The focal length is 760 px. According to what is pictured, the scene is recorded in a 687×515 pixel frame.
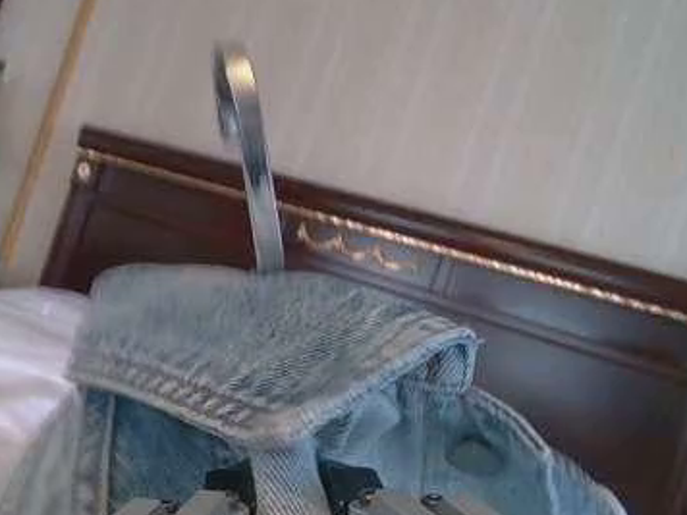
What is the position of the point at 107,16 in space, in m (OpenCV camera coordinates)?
(-0.783, -0.799, 2.490)

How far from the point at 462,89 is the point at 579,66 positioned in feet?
0.97

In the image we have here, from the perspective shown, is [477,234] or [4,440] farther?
[477,234]

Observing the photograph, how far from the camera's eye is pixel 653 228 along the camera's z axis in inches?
77.04

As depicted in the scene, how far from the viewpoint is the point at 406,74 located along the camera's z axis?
219.0cm

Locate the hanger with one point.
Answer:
[246, 155]

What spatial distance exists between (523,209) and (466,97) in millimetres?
347

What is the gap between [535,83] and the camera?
2.09 metres

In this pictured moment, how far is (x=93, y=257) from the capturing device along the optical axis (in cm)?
229.9

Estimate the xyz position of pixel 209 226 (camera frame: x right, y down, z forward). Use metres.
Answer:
(-0.395, -0.090, 2.214)

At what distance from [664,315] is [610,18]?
773 millimetres

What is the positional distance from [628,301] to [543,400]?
1.002 ft

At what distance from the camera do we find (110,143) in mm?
2313

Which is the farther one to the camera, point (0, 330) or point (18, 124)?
point (18, 124)

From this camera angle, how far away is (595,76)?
81.06 inches

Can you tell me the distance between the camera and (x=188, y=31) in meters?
2.40

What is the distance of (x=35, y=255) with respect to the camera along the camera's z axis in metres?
2.40
